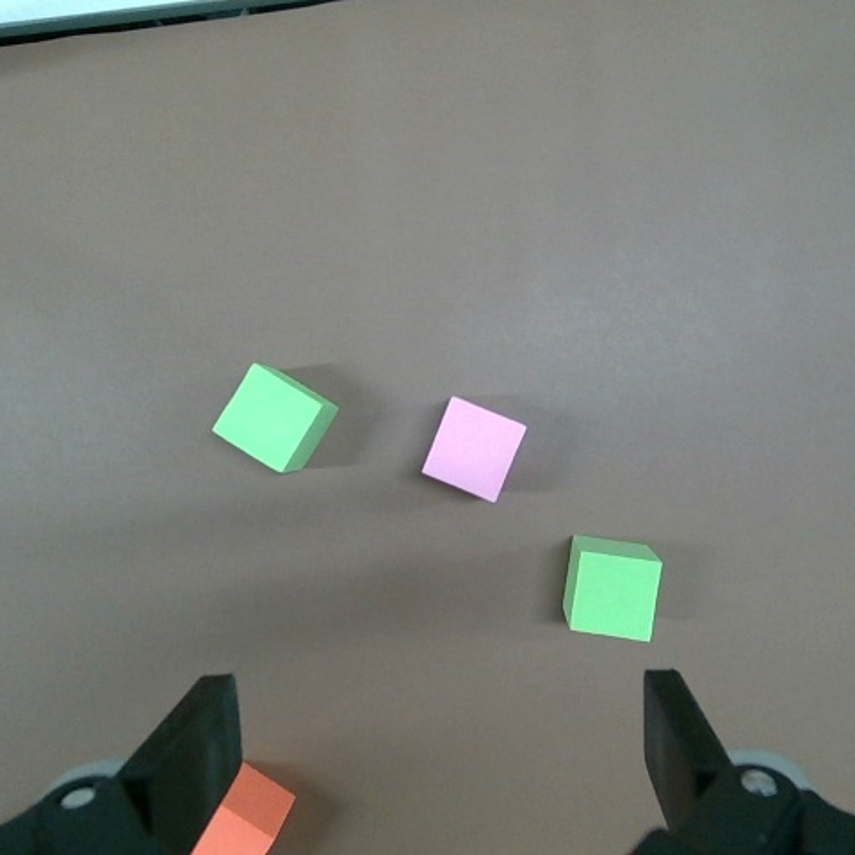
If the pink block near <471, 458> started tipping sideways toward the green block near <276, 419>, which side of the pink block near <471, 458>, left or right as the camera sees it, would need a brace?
left
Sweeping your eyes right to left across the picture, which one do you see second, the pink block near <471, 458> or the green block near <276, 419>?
the green block
